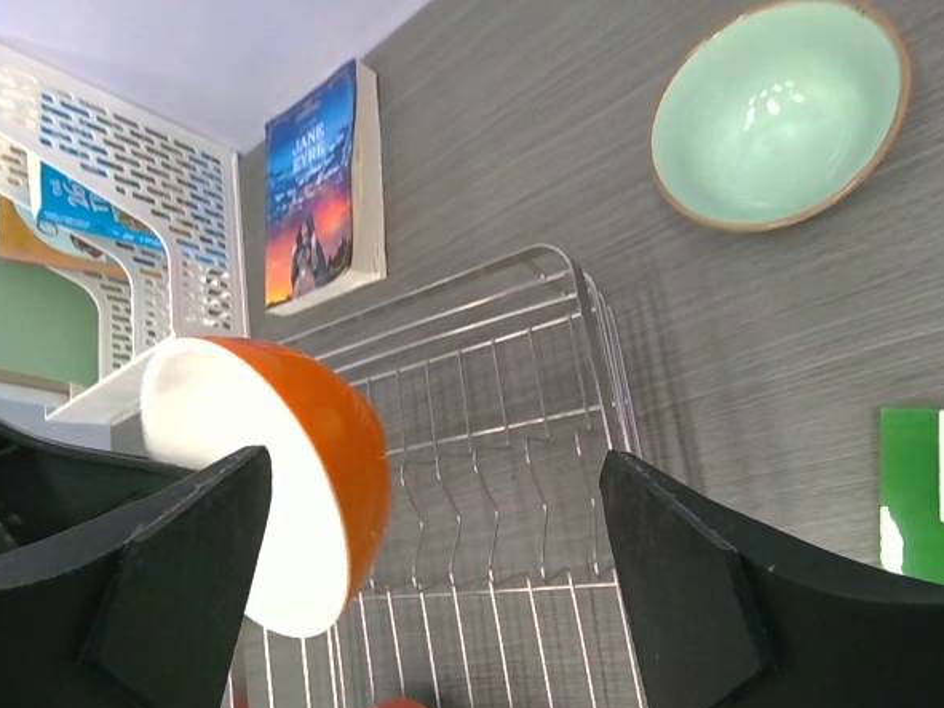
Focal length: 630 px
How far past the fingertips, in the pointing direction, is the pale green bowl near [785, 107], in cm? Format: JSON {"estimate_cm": 25}
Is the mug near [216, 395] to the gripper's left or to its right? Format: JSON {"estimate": "left"}
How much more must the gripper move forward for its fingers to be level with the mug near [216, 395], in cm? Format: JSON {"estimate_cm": 7}
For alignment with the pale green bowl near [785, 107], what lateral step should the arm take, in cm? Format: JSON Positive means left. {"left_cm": -19}
